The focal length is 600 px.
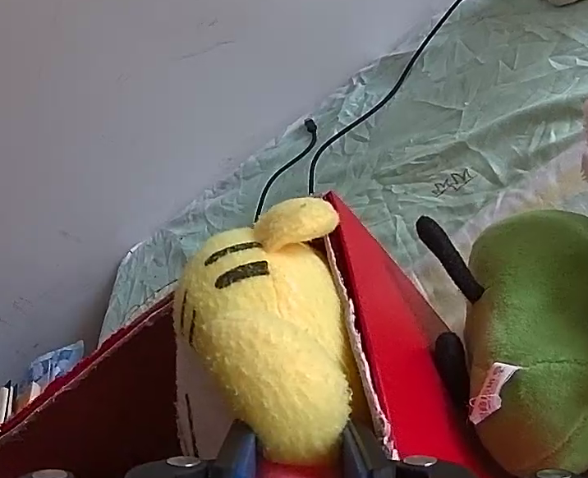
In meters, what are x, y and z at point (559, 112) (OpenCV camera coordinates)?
(0.178, -0.087, 0.379)

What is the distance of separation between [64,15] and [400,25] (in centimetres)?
34.8

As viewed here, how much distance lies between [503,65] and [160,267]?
400 millimetres

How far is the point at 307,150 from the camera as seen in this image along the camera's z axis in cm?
59.1

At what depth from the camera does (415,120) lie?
500 mm

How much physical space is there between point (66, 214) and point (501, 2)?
53.9 centimetres

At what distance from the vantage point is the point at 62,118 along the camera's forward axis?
637 mm

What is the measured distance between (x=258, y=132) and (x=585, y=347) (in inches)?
20.73

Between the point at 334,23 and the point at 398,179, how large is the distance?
23.1 cm

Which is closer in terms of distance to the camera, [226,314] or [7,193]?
[226,314]

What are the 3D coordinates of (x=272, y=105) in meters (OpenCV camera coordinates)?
(-0.023, -0.144, 0.649)

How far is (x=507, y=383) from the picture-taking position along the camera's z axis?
18.3cm

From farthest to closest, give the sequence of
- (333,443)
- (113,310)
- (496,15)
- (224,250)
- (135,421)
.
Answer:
(113,310)
(496,15)
(135,421)
(224,250)
(333,443)

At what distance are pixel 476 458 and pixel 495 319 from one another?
0.166ft

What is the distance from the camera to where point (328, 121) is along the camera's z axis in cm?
60.5

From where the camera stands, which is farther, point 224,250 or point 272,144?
point 272,144

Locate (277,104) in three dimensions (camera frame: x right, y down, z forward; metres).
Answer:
(-0.018, -0.145, 0.650)

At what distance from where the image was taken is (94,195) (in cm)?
69.4

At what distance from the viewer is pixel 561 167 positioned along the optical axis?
34.2 cm

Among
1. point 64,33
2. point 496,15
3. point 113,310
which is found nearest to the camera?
point 496,15

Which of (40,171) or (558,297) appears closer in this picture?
(558,297)

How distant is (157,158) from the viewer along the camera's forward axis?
0.68 metres

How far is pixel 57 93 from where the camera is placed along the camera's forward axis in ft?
2.03
